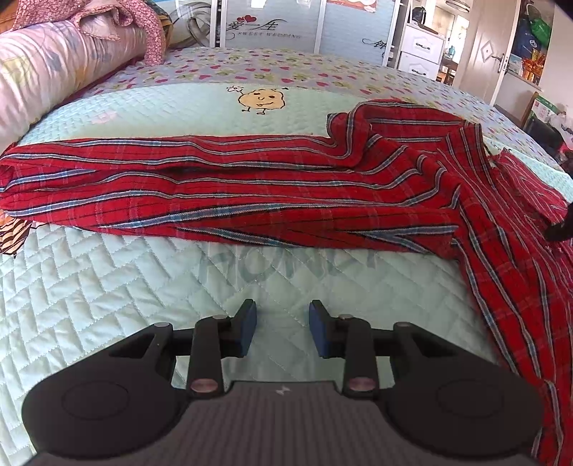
Q: how far away is the bed stand printed wardrobe doors at (x=272, y=25) from the camera in this shot
In centimeters, please. Leave out the unit.
A: 136.6
Q: Check the photo: how much farther is the red plaid garment at (x=250, y=190) than the point at (x=461, y=358), in centimeters? Leave out the unit.
A: 13.0
Q: Depth ordering question: the point at (x=135, y=305) in front of the point at (x=365, y=242) relative to the camera? Answer yes or no.
A: Yes.
Q: What's the depth of the pale green quilt at (x=107, y=287) in this frame, in centimeters? Leave out the unit.
A: 14.4
Q: What's the distance between the bed stand printed wardrobe doors at (x=272, y=25) and the red plaid garment at (x=250, y=190), in centimeters? Leave out the unit.
A: 185.2
Q: Can you tell how far the point at (x=193, y=195) is from the camera, in centimeters? Leave out the unit.
A: 18.0
Q: Could you estimate how far the point at (x=277, y=265) is from the camera, in centimeters? Leave out the unit.
A: 16.8
